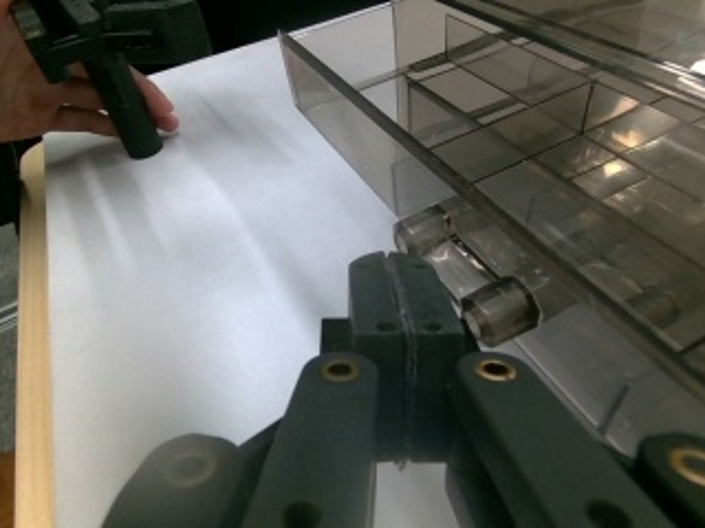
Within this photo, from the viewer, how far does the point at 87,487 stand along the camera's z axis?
16.3 cm

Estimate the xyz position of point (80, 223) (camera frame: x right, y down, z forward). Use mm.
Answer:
(-157, -24, 271)

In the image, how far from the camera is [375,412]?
0.203 feet

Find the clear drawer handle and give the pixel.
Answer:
(474, 289)

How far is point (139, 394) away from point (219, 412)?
0.035m

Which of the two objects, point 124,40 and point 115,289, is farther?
point 115,289

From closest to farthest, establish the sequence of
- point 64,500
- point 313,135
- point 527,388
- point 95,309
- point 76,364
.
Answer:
point 527,388
point 64,500
point 76,364
point 95,309
point 313,135

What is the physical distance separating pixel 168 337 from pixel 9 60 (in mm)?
197

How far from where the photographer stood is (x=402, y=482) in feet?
0.497

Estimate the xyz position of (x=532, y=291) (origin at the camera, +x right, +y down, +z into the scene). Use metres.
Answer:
(0.033, 0.005, 0.088)

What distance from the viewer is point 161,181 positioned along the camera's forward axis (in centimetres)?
29.1

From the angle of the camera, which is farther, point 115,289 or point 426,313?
point 115,289

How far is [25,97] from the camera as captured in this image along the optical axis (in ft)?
0.945

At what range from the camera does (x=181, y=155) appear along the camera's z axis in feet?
1.015

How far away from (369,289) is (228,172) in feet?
0.724

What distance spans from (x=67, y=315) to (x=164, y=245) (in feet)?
0.184

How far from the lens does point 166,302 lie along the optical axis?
0.219 meters

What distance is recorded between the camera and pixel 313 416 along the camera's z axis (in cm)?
6.1
